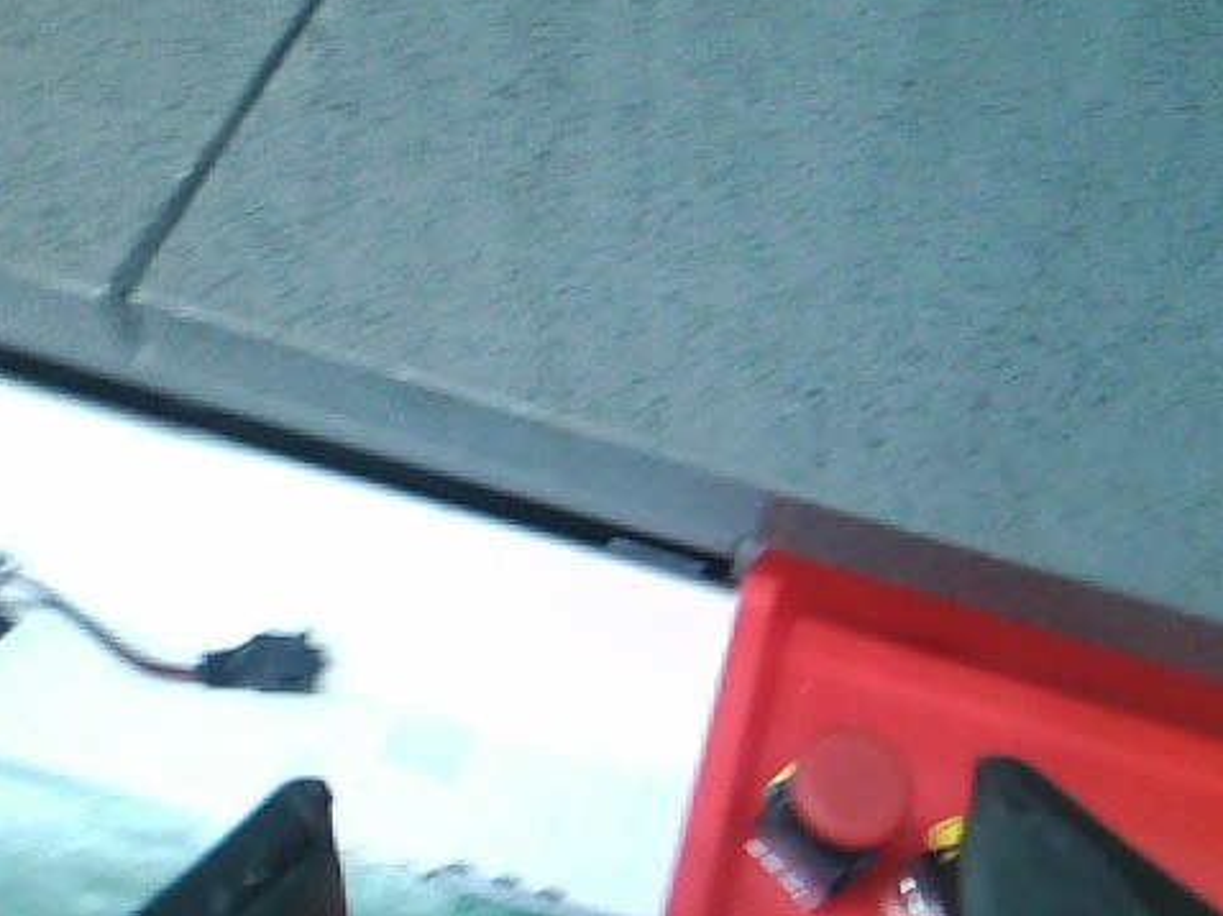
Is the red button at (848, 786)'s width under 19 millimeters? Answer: No.
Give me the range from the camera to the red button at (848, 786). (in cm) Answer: 38.5
